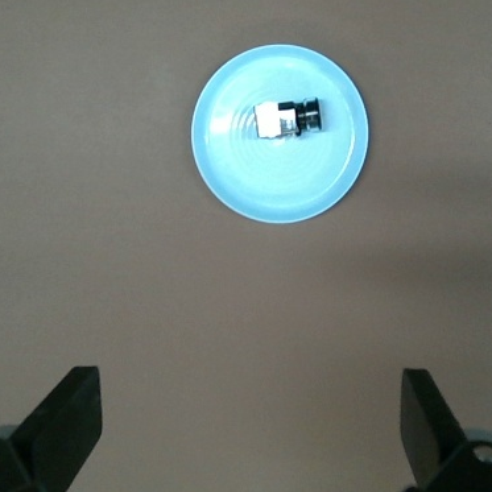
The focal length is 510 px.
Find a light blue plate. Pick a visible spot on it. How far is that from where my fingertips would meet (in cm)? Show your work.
Where the fingertips would meet: pixel (251, 396), depth ≈ 16.4 cm
Light blue plate: pixel (277, 181), depth ≈ 55.1 cm
Forward = object depth - fingertip depth = 55.1 - 16.4 = 38.7 cm
Right of the fingertips ≈ 0.4 cm
Down from the fingertips ≈ -8.6 cm
Distance = √(forward² + right² + down²) = √(38.7² + 0.4² + (-8.6)²) = 39.6 cm
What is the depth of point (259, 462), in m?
0.598
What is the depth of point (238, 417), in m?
0.593
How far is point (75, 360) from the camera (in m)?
0.599
